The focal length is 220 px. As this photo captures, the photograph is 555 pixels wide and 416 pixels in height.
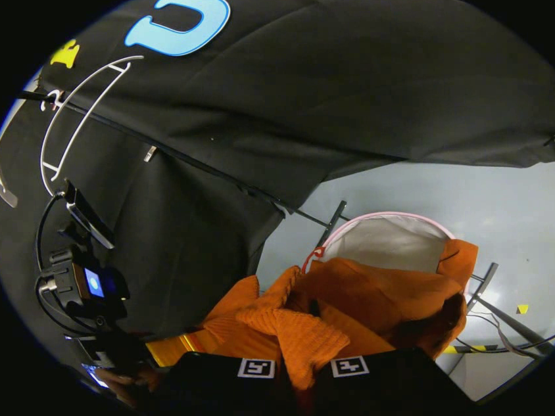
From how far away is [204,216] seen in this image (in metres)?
1.102

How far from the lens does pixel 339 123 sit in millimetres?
635

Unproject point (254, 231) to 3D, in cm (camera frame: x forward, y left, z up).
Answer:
(139.7, 15.8, -17.9)

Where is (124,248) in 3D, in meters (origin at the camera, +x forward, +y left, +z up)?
(0.732, 0.684, -0.197)

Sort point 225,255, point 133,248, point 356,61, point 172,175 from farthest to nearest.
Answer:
point 225,255
point 172,175
point 133,248
point 356,61

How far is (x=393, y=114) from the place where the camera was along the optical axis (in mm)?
521

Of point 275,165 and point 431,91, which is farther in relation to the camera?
point 275,165

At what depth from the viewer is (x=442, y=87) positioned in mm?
338

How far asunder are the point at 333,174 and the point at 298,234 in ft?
1.558

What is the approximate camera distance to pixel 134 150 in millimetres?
734

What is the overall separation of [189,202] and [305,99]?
781 mm

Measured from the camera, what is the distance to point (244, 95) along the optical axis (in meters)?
0.559

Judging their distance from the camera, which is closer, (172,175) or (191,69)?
(191,69)

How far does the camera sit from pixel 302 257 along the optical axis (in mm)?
1217

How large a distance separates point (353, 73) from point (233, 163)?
0.729 metres

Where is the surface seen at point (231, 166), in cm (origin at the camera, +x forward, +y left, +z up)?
(100.5, 23.2, 23.1)

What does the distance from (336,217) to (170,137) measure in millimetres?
952

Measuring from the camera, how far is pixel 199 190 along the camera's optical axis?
1.059 metres

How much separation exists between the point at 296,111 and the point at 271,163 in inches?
17.14

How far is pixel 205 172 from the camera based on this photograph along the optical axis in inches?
40.44

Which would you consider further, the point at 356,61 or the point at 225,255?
the point at 225,255

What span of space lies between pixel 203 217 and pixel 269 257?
59.9cm

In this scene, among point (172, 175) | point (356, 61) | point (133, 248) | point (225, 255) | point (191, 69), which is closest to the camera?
point (356, 61)
